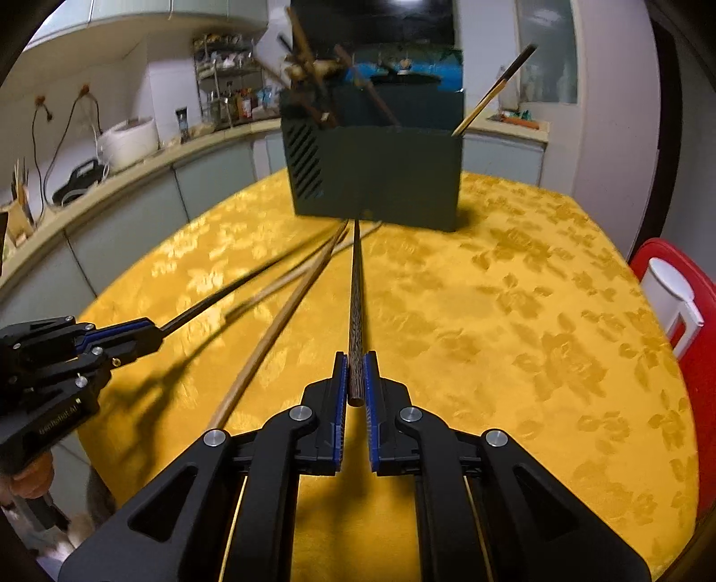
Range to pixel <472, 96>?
107.4 centimeters, roughly.
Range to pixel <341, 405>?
8.4 centimeters, roughly.
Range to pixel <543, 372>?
14.8 centimeters, roughly.
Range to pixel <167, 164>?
66.7 centimeters, roughly.
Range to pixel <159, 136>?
87.0 centimeters, roughly.
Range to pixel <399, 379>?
15.8 centimeters, roughly.
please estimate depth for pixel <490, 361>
Its depth is about 16.2 centimeters.
